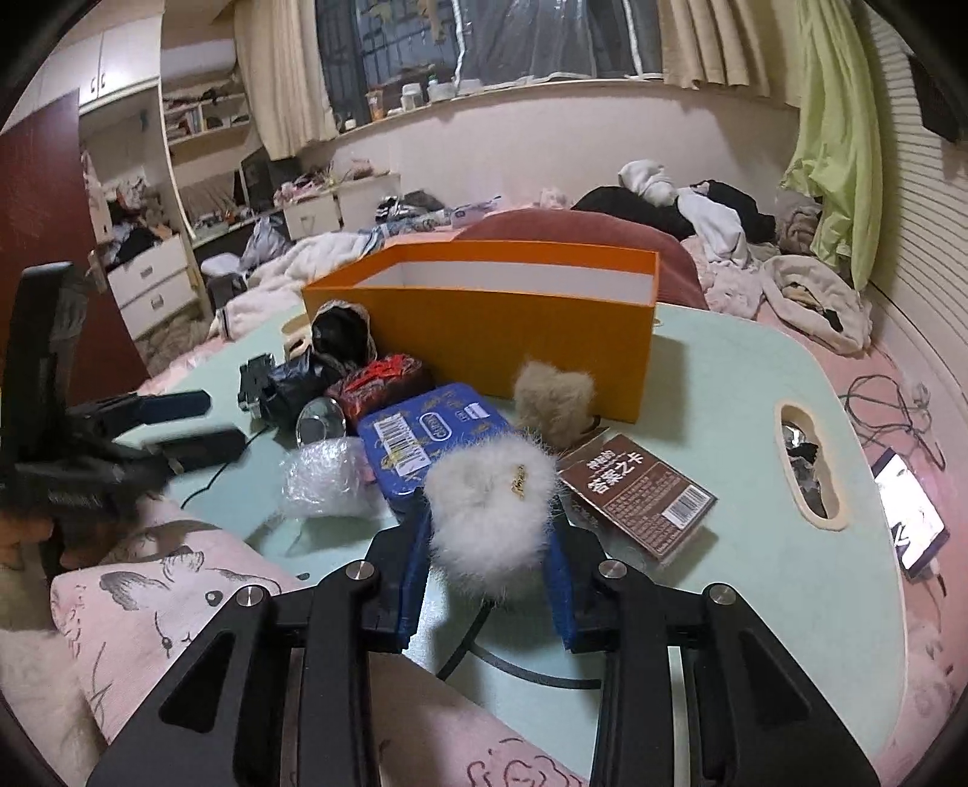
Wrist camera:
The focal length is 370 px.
Operator: check: width of the furry pompom at (489, 493) < 2 centimeters?
Robot: no
Operator: distance camera the furry pompom at (489, 493)
Measure in cm. Tell me briefly.
Robot: Depth: 10.7 centimeters.
